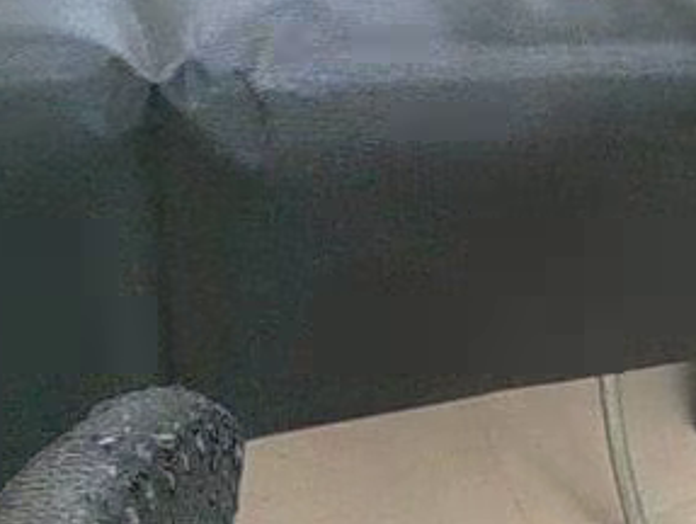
Q1. Guess how far the surface at 585,496 is from the lens.
Options: 81 inches | 40 inches
A1. 40 inches

Q2. So how far away from us is the surface at 93,166 in this picture?
Options: 5 inches | 9 inches
A2. 9 inches

Q3. What depth does the camera see the surface at 578,156 at?
Options: 10 inches | 7 inches
A3. 10 inches

Q4. Could you estimate how far the surface at 617,93 is from the camera?
Options: 10 inches | 5 inches | 4 inches | 7 inches
A4. 10 inches

Q5. What is the distance between the camera and the surface at 149,93?
Options: 6 inches | 9 inches
A5. 9 inches

Q6. What depth does the camera see the surface at 445,66 at?
Options: 19 inches | 10 inches | 37 inches
A6. 10 inches

Q7. Report the point-to-point distance between the surface at 617,93 and the surface at 149,93.
Options: 9 inches | 5 inches
A7. 5 inches

Q8. Based on this photo, what's the distance between the surface at 585,496 and the surface at 445,66?
Options: 24 inches | 33 inches
A8. 33 inches

